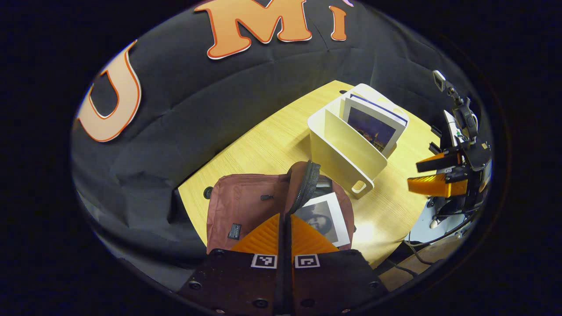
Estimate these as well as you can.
I want the one farther from the camera, point 210,129 or point 249,132.
Point 249,132 is more distant.

I want the one farther from the camera, point 225,74 or point 192,133.
Point 192,133 is more distant.

I want the one farther from the camera, point 350,70 or the schoolbag located at 246,201.
Point 350,70 is more distant.

I want the one farther from the camera, point 369,181 or point 228,176.
Point 228,176 is more distant.

